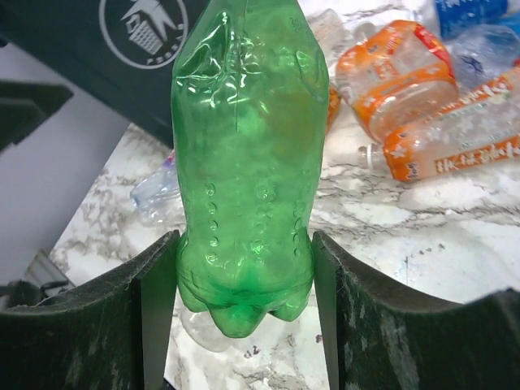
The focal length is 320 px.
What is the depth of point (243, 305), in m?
0.124
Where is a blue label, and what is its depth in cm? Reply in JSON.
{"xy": [457, 15], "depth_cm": 37.8}
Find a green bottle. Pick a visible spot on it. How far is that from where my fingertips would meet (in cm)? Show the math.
Where the fingertips would meet: pixel (249, 239), depth ≈ 14.9 cm
Green bottle: pixel (249, 88), depth ≈ 10.2 cm
Ahead = object depth - fingertip depth = 10.2 - 14.9 = -4.7 cm
Right of the fingertips ≈ 0.2 cm
Down from the fingertips ≈ -5.4 cm
Straight-line distance = sqrt(ahead^2 + right^2 + down^2) = sqrt((-4.7)^2 + 0.2^2 + (-5.4)^2) = 7.2 cm
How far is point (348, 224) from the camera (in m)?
0.373
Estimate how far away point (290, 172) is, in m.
0.114
